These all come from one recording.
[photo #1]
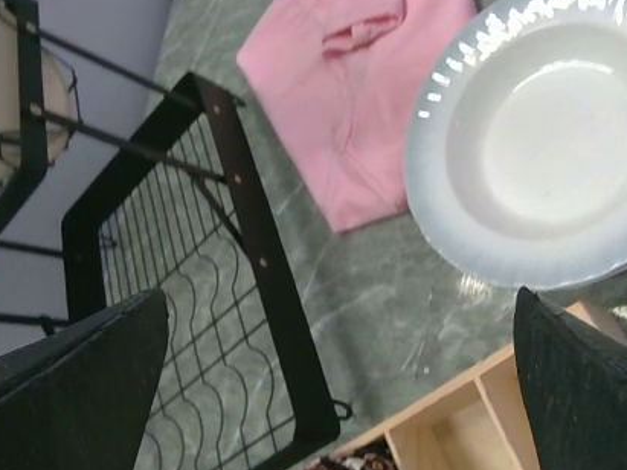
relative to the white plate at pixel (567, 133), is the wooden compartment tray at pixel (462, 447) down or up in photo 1 down
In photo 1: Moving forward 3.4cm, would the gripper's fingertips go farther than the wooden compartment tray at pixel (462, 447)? No.
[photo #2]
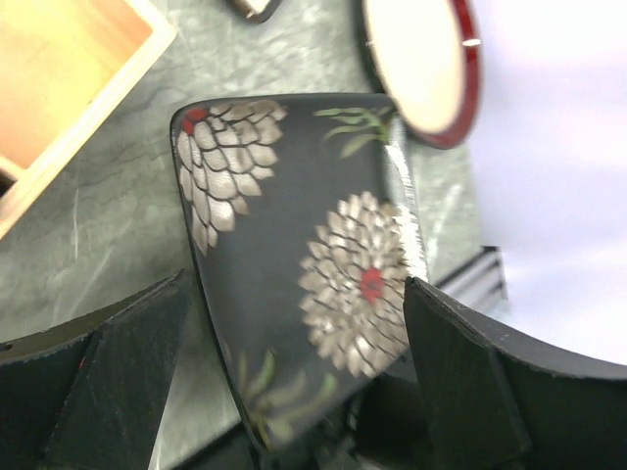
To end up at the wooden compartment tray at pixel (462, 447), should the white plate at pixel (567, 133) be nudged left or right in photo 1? left
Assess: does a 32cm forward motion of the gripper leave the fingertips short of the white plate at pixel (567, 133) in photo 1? No.
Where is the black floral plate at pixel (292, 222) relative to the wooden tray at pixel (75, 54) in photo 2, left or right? right
